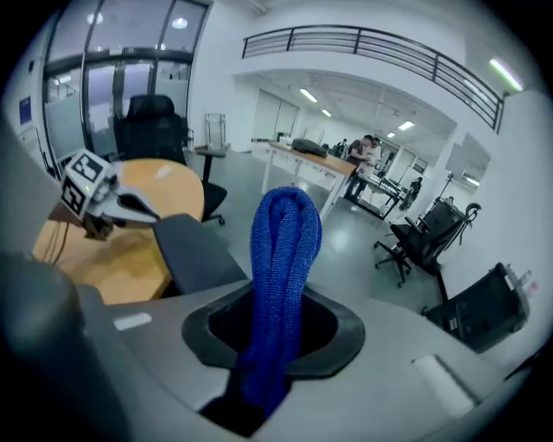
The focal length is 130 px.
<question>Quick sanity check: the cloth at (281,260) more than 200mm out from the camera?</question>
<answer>No.</answer>
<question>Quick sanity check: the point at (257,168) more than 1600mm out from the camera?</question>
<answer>Yes.</answer>
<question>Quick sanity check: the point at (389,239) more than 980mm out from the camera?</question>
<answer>Yes.</answer>
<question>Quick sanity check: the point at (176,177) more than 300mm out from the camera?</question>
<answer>Yes.</answer>
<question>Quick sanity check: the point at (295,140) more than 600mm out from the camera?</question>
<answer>Yes.</answer>
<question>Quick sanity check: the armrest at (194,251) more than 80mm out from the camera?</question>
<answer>Yes.</answer>
